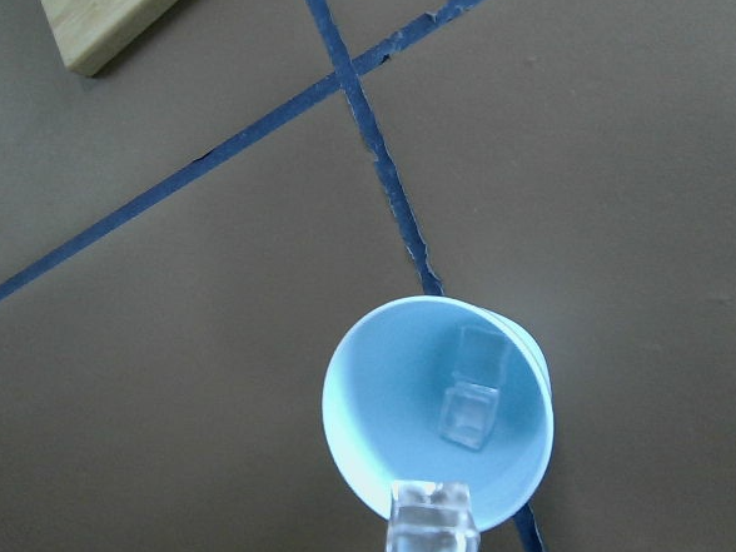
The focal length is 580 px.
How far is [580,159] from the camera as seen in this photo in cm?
24.3

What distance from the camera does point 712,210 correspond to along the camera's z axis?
223 millimetres

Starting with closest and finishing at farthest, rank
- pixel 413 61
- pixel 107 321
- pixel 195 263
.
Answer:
pixel 413 61 < pixel 195 263 < pixel 107 321

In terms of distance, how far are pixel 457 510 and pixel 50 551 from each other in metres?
0.348

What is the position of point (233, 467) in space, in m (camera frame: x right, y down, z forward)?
(-0.074, 0.105, 0.317)

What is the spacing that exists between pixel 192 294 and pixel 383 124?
0.473 ft

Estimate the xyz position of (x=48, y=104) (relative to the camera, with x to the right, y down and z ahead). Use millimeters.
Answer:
(-205, -110, 375)

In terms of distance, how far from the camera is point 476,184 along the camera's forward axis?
0.857ft

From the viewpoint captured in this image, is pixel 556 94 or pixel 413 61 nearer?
pixel 556 94

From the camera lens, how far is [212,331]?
12.70 inches

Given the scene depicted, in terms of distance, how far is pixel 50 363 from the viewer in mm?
376

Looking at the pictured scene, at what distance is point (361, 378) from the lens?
0.214 meters

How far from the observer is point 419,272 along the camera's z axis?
272mm

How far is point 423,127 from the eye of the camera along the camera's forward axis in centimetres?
27.1

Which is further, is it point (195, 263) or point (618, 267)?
point (195, 263)

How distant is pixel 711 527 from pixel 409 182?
19.1 cm

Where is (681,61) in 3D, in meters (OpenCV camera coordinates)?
(0.124, -0.085, 0.228)

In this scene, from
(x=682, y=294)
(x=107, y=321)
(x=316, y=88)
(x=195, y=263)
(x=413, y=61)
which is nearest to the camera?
(x=682, y=294)

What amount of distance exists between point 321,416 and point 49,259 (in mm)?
215

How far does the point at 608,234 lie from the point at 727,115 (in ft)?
0.203

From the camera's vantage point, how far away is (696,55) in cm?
22.6

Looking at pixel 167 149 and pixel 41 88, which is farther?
pixel 41 88
